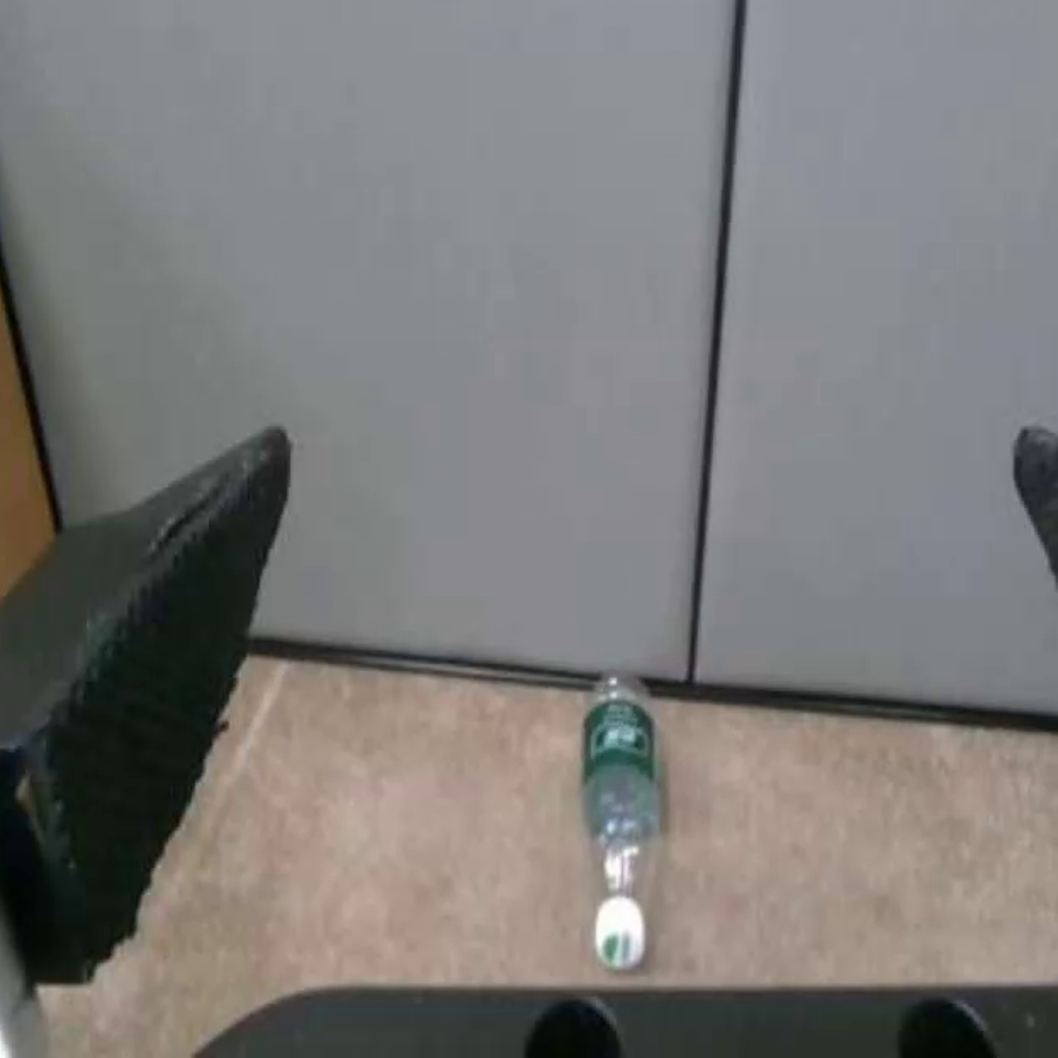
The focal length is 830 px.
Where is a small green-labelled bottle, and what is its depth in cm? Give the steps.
Pixel: (619, 787)
Edge pixels: (586, 825), (662, 819)
Apparent span = √((662 − 586)² + (825 − 819)²) = 76 px
Real span ≈ 5.5 cm
Distance from the camera = focal length × real span ÷ apparent span = 830 × 5.5 ÷ 76 = 60.1 cm
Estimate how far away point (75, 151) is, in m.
0.605
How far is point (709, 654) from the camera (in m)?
0.705
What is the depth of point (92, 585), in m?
0.087
